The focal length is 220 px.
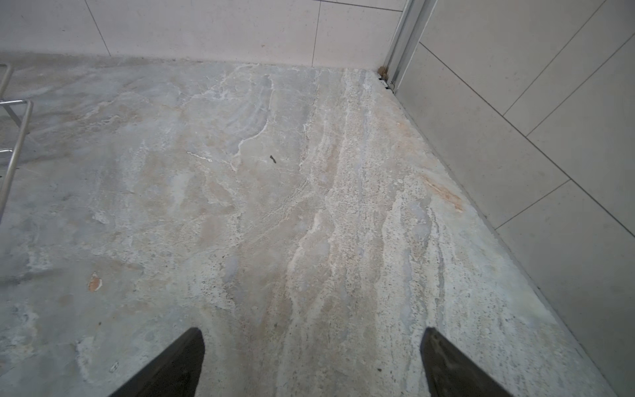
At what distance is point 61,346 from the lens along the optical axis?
0.13 m

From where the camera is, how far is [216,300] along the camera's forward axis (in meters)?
0.15

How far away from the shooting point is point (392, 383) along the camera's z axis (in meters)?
0.14

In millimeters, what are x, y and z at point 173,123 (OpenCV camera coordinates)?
(-146, -94, 246)

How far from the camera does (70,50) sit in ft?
1.03

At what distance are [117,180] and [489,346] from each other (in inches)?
12.87

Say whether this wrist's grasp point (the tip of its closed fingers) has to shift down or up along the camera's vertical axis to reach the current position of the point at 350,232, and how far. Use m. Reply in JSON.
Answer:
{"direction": "up", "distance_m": 0.034}

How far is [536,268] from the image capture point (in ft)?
0.82

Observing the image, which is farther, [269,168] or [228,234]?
[269,168]

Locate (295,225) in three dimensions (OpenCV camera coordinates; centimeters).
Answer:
(-0.9, 1.0, 19.7)

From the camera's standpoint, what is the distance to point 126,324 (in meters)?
0.14

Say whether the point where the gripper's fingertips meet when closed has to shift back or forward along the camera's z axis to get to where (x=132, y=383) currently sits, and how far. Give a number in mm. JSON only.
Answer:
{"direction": "back", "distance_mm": 28}

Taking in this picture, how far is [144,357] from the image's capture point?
0.13 meters

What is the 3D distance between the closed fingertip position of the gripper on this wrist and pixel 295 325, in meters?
0.06

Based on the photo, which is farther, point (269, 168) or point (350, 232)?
point (269, 168)

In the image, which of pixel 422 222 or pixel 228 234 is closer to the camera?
pixel 228 234

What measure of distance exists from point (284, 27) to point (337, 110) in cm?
16.8

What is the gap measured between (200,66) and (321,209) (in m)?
0.28

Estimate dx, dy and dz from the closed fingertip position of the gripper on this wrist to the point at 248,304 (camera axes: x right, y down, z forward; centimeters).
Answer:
(-3.9, 0.8, 6.2)

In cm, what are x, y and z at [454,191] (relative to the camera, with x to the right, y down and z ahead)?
(16.8, -2.4, 25.2)

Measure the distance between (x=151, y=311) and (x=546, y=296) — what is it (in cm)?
37.8

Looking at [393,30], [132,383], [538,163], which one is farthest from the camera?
[393,30]

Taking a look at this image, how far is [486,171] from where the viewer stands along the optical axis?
0.29 m

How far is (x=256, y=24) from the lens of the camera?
0.34 metres

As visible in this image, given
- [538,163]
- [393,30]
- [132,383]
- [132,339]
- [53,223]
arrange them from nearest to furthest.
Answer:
[132,383] → [132,339] → [53,223] → [538,163] → [393,30]

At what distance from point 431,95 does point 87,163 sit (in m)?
0.46

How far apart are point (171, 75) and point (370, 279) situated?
1.119ft
